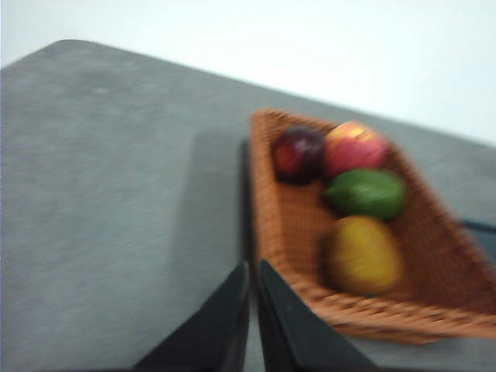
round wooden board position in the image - Not found
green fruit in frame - Y
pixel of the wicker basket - 287,225
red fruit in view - Y
